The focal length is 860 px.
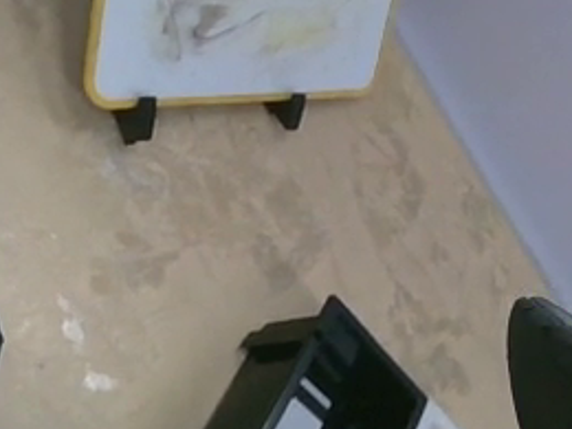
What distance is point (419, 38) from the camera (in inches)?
33.65

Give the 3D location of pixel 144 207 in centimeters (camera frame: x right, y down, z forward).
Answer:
(-9.9, -0.5, 60.2)

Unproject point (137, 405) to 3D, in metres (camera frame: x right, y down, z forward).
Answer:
(-0.097, 0.125, 0.570)

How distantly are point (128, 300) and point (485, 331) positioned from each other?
396 mm

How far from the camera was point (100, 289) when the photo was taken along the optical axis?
1.861 feet

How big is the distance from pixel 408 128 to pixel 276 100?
18.7cm

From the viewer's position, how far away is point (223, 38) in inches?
23.99

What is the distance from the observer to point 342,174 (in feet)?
2.437

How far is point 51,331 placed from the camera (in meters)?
0.539

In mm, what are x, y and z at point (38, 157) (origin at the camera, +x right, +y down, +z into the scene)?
(-160, -37, 555)

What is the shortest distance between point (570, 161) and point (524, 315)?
75.1 centimetres

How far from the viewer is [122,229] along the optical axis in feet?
1.926

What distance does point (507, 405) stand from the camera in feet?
2.737

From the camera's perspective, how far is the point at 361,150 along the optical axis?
0.767 meters

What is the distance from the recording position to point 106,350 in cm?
56.3

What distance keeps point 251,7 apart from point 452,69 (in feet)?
1.010
